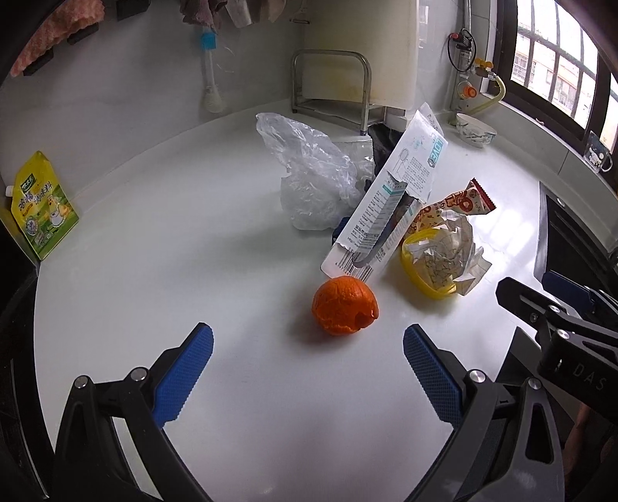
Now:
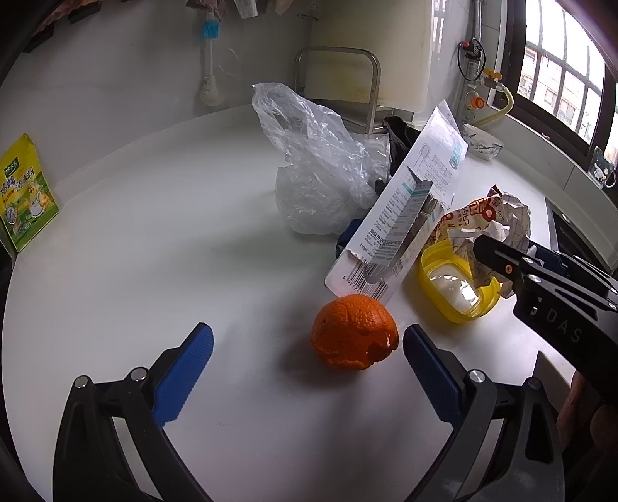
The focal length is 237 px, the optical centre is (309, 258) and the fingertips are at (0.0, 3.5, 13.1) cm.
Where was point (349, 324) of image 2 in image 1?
[338, 297]
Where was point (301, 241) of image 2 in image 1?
[302, 236]
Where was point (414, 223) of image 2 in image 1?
[390, 219]
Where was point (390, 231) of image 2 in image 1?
[372, 225]
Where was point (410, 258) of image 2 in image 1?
[391, 246]
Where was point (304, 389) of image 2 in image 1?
[307, 350]
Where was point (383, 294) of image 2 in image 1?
[369, 276]
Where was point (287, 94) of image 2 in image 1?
[284, 122]
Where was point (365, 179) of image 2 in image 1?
[352, 184]
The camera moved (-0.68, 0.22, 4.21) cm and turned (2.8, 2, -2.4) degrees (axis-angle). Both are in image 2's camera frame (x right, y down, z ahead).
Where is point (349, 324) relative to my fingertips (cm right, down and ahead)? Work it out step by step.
Match in image 1: (338, 297)
Lens distortion: too large to triangulate
Estimated depth ≈ 10.6 cm
Right of the camera = (x - centre x) * depth / focal length = (349 - 309) * 10.6 / 237 = 1.8 cm
Down from the camera = (y - centre y) * depth / focal length = (324 - 258) * 10.6 / 237 = 3.0 cm
From the fingertips = (right, down, depth) - fingertips = (1.8, 3.0, 10.6) - (0.0, 3.5, 13.1) = (1.8, -0.5, -2.5) cm
Between the fingers? maybe
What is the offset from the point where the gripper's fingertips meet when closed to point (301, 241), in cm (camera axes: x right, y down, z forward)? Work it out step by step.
Match in image 1: (302, 236)
Lens distortion: small
Without the rotation = (302, 236) rotated by (-2.8, -2, 2.4) degrees = (294, 247)
Shift in x = 294 - 301 = -7 px, too small to triangulate
Estimated depth ≈ 19.4 cm
Right of the camera = (x - centre x) * depth / focal length = (301 - 309) * 19.4 / 237 = -0.7 cm
Down from the camera = (y - centre y) * depth / focal length = (241 - 258) * 19.4 / 237 = -1.4 cm
From the fingertips = (right, down, depth) - fingertips = (-0.7, -1.4, 19.4) - (0.0, 3.5, 13.1) = (-0.7, -4.9, 6.3) cm
Between the fingers? no
